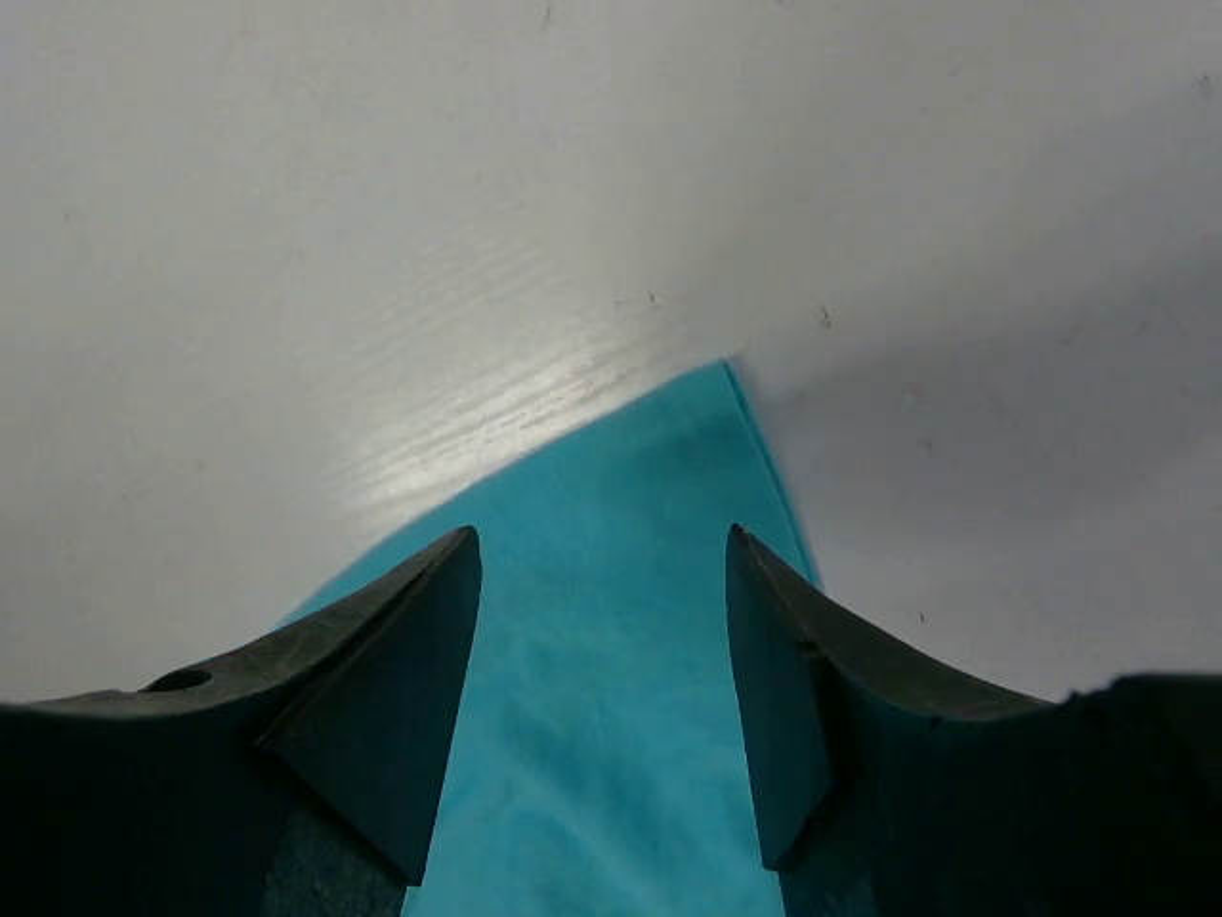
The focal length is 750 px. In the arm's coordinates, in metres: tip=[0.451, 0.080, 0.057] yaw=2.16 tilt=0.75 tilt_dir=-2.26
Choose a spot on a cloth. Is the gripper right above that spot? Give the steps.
Cloth: pixel (596, 797)
Spot straight below the gripper: (651, 500)
Gap right in the picture ≈ -0.015 m
Gap up in the picture ≈ -0.085 m
Picture right, in the arm's axes = (cos(yaw), sin(yaw)) = (cos(2.16), sin(2.16)) = (-0.556, 0.831)
Picture up, in the arm's axes = (-sin(yaw), cos(yaw)) = (-0.831, -0.556)
Move = gap right × picture right + gap up × picture up = -0.015 × (-0.556, 0.831) + (-0.085) × (-0.831, -0.556) = (0.079, 0.035) m
New position = tip + move = (0.451, 0.080) + (0.079, 0.035) = (0.530, 0.115) m
Distance to move = √(0.079² + 0.035²) = 0.086 m
Lined up (within 0.02 m)? 0.086 ≥ 0.02, so no
